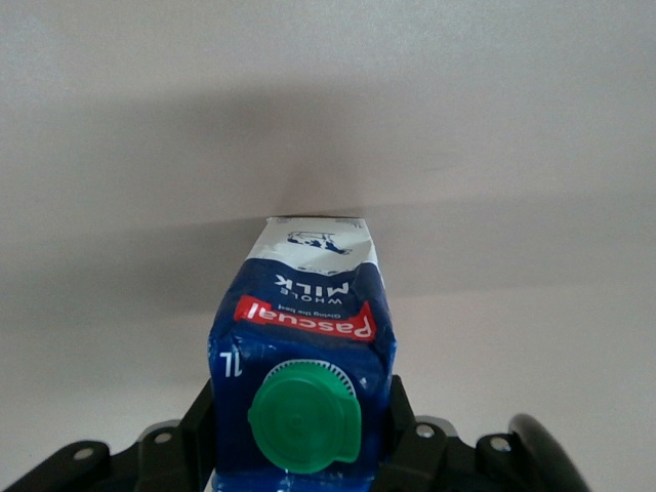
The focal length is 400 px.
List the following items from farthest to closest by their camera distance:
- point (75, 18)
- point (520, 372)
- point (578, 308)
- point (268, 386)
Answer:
point (520, 372)
point (578, 308)
point (75, 18)
point (268, 386)

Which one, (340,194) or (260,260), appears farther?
(340,194)

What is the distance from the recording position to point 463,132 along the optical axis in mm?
275

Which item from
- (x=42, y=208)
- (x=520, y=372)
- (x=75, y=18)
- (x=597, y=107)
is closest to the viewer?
(x=75, y=18)

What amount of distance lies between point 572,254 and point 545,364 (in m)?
0.11

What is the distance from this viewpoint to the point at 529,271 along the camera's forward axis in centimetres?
32.1

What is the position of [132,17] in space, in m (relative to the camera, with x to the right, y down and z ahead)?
(-0.124, -0.144, 0.246)

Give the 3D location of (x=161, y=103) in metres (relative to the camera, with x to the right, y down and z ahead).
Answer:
(-0.115, -0.098, 0.267)

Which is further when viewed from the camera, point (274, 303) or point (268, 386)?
point (274, 303)

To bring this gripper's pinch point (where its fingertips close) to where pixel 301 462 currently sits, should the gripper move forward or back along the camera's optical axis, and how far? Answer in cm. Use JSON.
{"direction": "back", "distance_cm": 3.5}

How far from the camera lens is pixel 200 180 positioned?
29.0cm

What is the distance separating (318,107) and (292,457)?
0.706 ft

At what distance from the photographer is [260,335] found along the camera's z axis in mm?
139

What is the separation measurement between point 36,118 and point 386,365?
291 mm

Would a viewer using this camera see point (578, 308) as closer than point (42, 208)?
No

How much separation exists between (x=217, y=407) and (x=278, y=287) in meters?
0.06

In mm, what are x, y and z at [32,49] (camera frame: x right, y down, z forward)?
(-192, -128, 254)

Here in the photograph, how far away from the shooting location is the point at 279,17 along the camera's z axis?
0.25 m

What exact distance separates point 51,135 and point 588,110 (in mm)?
373

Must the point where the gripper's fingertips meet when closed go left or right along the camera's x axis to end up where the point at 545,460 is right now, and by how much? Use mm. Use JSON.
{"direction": "right", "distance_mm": 64}

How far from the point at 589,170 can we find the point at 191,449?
0.31m

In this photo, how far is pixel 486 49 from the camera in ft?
0.83

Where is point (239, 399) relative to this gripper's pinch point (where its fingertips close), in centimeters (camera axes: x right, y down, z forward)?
(-2.1, -0.7, -2.7)

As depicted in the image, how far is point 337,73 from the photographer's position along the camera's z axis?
259 millimetres

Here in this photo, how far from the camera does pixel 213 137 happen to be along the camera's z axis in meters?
0.28

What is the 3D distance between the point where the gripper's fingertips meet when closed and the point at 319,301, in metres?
0.04

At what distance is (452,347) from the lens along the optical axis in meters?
0.35
